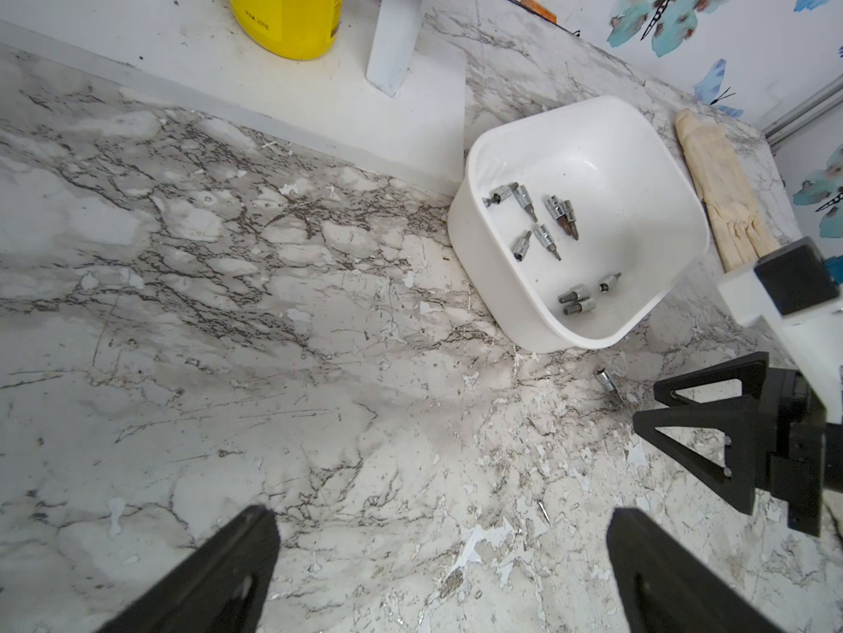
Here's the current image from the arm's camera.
**Is the yellow bottle at (294, 27) less than 7 inches from where the fingers end?
A) Yes B) No**
B) No

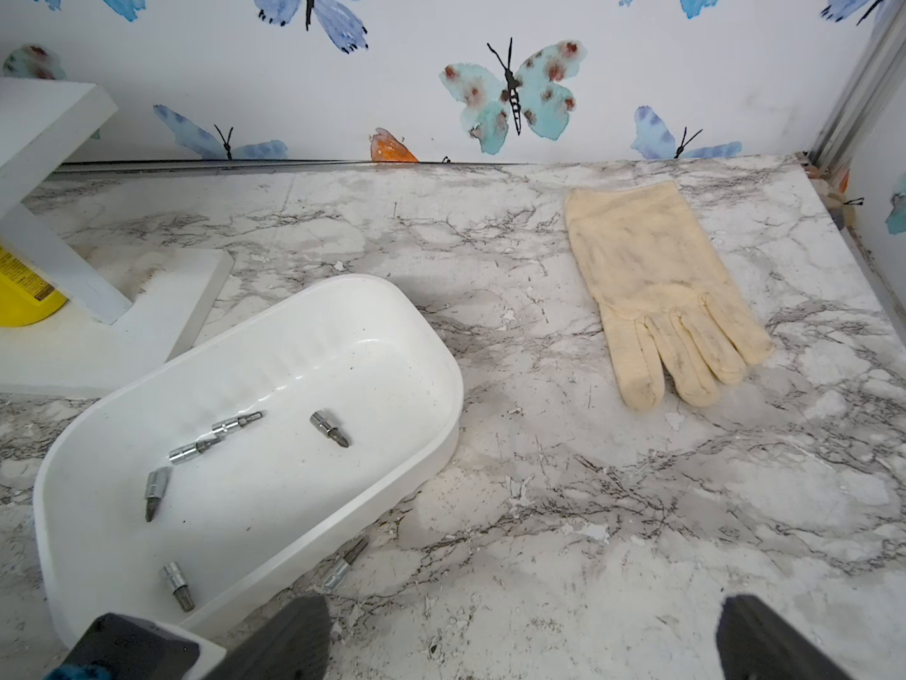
**Is the cream glove at (672, 307) less than 6 inches from where the fingers end?
A) Yes B) No**
B) No

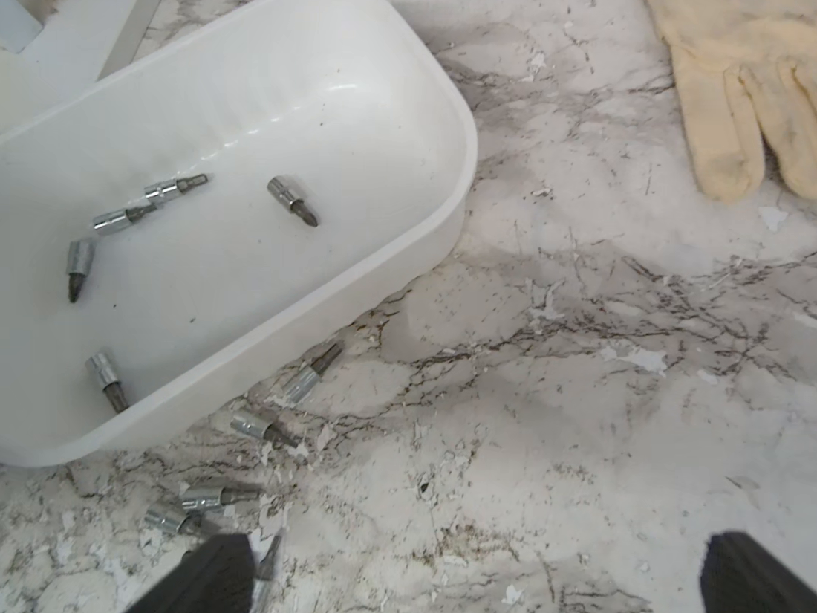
**Is the cream glove at (785, 57) less than 20 inches from where the fingers end?
A) No B) Yes**
B) Yes

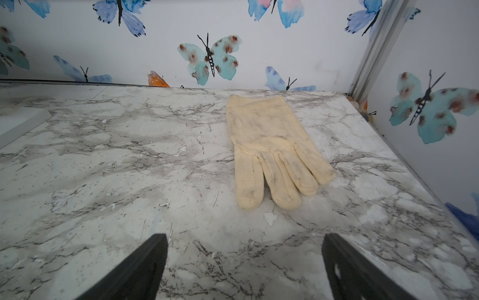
**Is the cream glove at (275, 150) less than 4 inches from where the fingers end?
A) Yes B) No**
B) No

